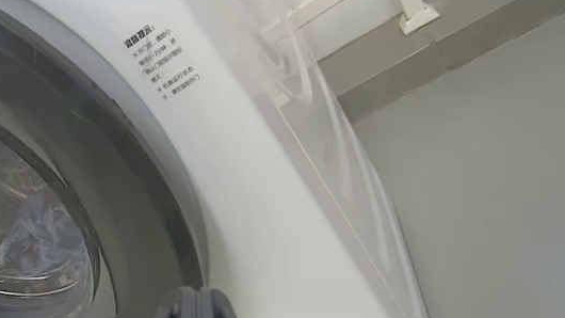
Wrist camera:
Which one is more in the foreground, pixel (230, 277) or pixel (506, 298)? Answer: pixel (230, 277)
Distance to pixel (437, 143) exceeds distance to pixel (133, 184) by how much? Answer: 612 millimeters
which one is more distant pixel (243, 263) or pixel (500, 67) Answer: pixel (500, 67)
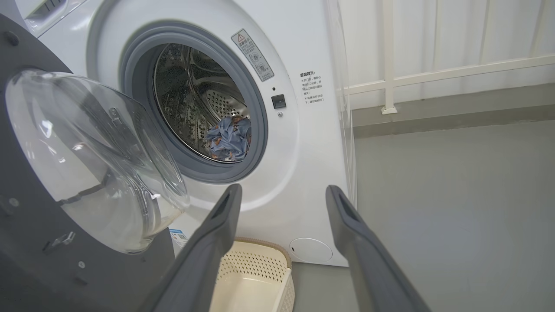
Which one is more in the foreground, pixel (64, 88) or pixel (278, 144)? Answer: pixel (64, 88)
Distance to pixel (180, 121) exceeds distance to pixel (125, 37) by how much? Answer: 275 millimeters
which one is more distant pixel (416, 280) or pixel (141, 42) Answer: pixel (416, 280)
